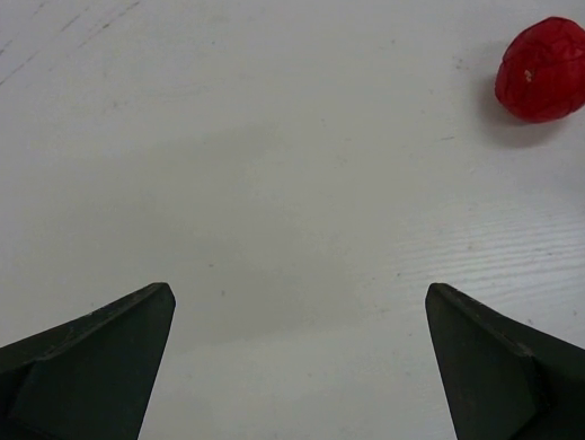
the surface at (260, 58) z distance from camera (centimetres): 40
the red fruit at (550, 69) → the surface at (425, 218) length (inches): 5
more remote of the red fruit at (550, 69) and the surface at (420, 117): surface at (420, 117)
